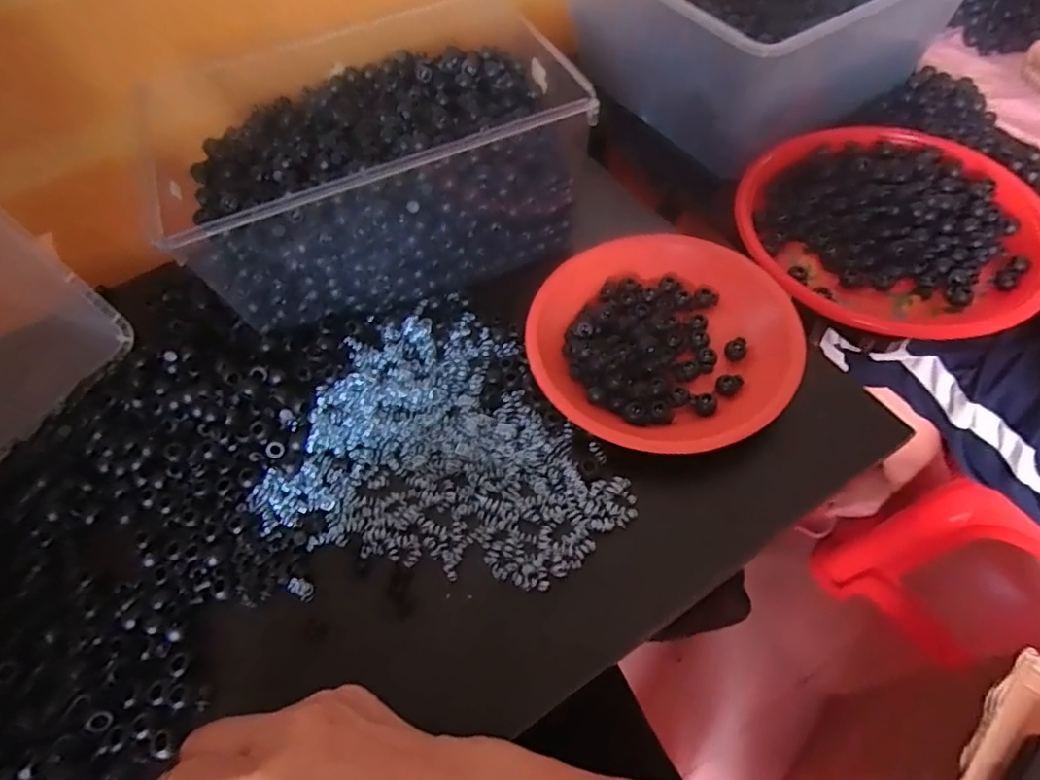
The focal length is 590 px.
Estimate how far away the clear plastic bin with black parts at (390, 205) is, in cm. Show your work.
Opposite edges: (152, 217), (597, 106)
Real size ≈ 37.7 cm
Apparent size = √((597 - 152)² + (217 - 106)²) = 459 px
Distance = focal length × real size / apparent size = 590 × 37.7 / 459 = 48.5 cm
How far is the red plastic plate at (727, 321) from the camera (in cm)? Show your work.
Opposite edges: (524, 342), (806, 342)
Real size ≈ 20.9 cm
Apparent size = 806 - 524 = 282 px
Distance = focal length × real size / apparent size = 590 × 20.9 / 282 = 43.7 cm
